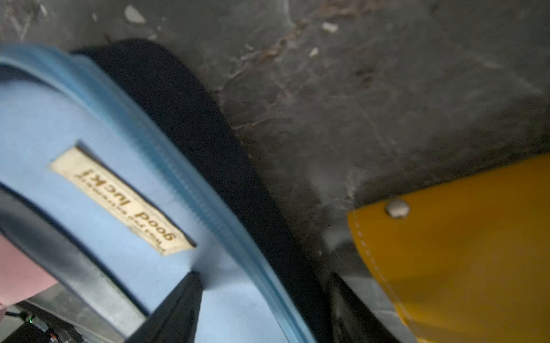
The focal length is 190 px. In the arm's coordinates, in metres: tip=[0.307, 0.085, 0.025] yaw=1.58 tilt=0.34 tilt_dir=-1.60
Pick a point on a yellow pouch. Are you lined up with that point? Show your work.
Yellow pouch: pixel (461, 252)
Where the gripper would land: (272, 253)
Offset right in the picture ≈ 0.061 m
Offset up in the picture ≈ 0.042 m
Picture right, in the arm's axes = (cos(yaw), sin(yaw)) = (cos(1.58), sin(1.58)) = (-0.009, 1.000)
Picture up, in the arm's axes = (-sin(yaw), cos(yaw)) = (-1.000, -0.009)
Move = offset right × picture right + offset up × picture up = 0.061 × (-0.009, 1.000) + 0.042 × (-1.000, -0.009) = (-0.043, 0.061) m
New position = tip + move = (0.307, 0.085) + (-0.043, 0.061) = (0.264, 0.146) m
Distance to move = √((-0.043)² + 0.061²) = 0.075 m
Lined up (within 0.02 m)? 0.075 ≥ 0.02, so no
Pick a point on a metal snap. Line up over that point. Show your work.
Metal snap: pixel (397, 208)
Where the gripper would land: (272, 253)
Offset right in the picture ≈ 0.045 m
Offset up in the picture ≈ 0.049 m
Picture right, in the arm's axes = (cos(yaw), sin(yaw)) = (cos(1.58), sin(1.58)) = (-0.009, 1.000)
Picture up, in the arm's axes = (-sin(yaw), cos(yaw)) = (-1.000, -0.009)
Move = offset right × picture right + offset up × picture up = 0.045 × (-0.009, 1.000) + 0.049 × (-1.000, -0.009) = (-0.049, 0.045) m
New position = tip + move = (0.307, 0.085) + (-0.049, 0.045) = (0.258, 0.130) m
Distance to move = √((-0.049)² + 0.045²) = 0.067 m
Lined up to begin with (within 0.02 m)? 0.067 ≥ 0.02, so no
